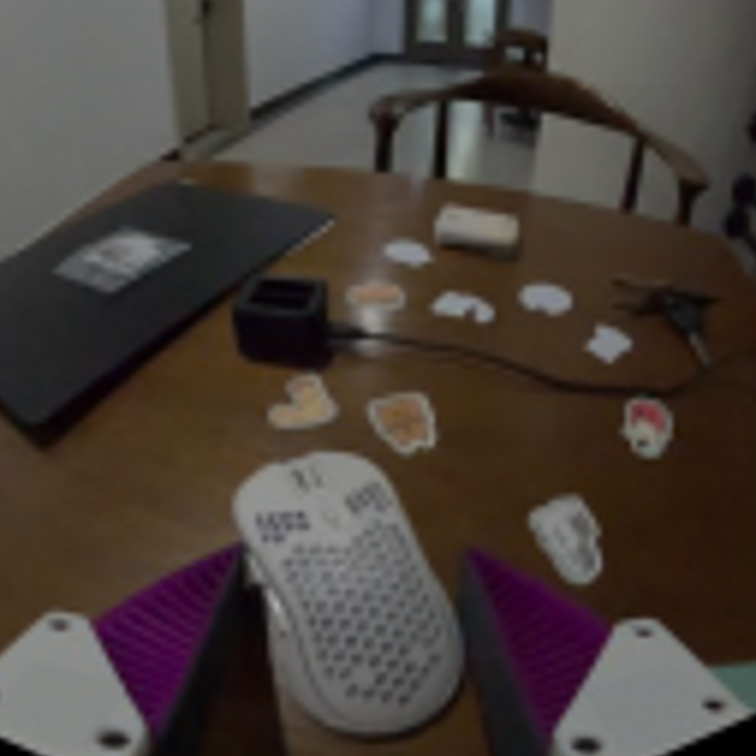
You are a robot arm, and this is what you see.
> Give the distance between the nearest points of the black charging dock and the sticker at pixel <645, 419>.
Around 178 millimeters
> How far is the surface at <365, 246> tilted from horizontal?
Around 0 deg
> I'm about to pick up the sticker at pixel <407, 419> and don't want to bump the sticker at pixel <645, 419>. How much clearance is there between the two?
Around 110 millimeters
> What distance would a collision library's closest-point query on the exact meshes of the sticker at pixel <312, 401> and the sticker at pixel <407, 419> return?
Around 18 millimeters
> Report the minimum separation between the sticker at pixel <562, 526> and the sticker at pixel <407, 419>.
Around 60 millimeters
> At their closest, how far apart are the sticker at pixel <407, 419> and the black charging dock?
Around 43 millimeters
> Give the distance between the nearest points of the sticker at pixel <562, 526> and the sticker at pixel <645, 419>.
Around 53 millimeters
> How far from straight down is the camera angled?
Around 49 deg
